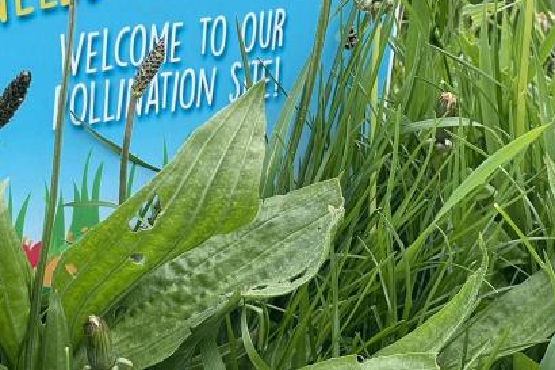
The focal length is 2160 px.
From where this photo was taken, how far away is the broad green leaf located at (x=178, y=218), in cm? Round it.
97
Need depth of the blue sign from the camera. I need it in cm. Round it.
105
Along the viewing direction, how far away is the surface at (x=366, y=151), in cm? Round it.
110
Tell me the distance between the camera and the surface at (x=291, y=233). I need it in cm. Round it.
100
